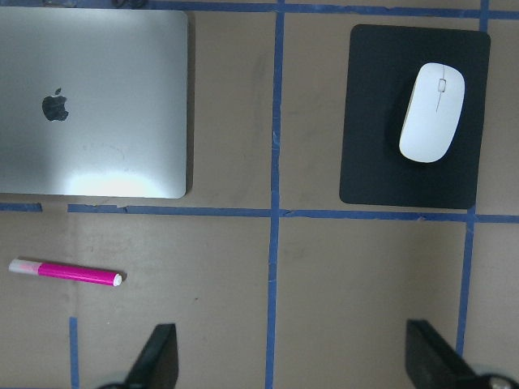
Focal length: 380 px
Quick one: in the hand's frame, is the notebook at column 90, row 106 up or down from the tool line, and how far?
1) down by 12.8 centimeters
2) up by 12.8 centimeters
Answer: 2) up by 12.8 centimeters
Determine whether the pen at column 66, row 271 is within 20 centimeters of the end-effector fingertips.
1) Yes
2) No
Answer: 2) No
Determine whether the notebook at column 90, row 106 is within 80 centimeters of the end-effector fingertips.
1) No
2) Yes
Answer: 2) Yes
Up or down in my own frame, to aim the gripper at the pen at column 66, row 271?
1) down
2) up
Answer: 1) down
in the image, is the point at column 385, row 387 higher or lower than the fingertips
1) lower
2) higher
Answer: 1) lower
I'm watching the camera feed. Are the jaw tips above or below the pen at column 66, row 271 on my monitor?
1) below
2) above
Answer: 1) below
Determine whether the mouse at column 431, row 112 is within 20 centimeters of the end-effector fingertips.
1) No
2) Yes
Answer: 1) No
